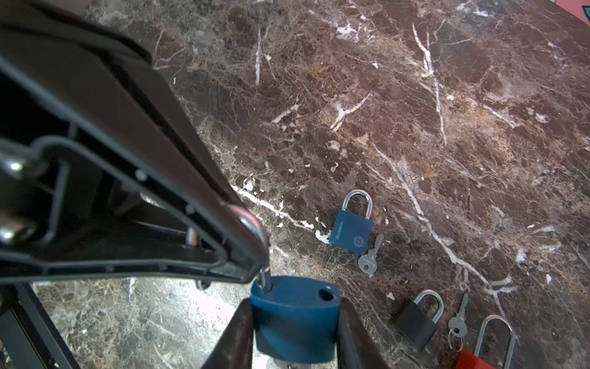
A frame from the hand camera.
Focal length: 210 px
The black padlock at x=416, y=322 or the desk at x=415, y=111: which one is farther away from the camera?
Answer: the desk
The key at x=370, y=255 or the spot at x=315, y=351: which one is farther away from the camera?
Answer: the key at x=370, y=255
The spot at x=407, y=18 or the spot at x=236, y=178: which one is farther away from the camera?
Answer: the spot at x=407, y=18
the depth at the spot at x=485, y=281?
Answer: about 21.2cm
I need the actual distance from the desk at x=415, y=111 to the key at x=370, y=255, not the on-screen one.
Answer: about 17.5cm
